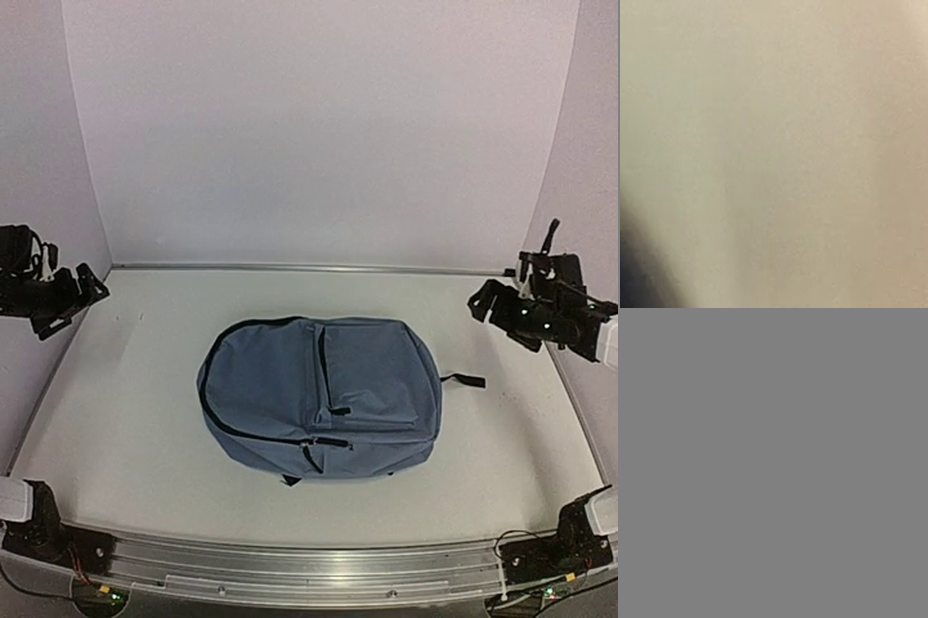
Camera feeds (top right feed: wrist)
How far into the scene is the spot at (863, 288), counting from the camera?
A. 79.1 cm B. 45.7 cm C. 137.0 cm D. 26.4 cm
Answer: D
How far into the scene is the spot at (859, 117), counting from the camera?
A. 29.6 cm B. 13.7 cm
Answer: A
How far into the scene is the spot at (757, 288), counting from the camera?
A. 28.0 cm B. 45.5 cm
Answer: A
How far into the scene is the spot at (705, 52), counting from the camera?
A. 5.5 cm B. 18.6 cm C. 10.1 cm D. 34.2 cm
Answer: D
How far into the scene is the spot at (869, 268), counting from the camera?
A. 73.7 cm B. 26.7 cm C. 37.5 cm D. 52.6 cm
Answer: B
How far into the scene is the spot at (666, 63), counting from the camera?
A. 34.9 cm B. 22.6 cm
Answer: A
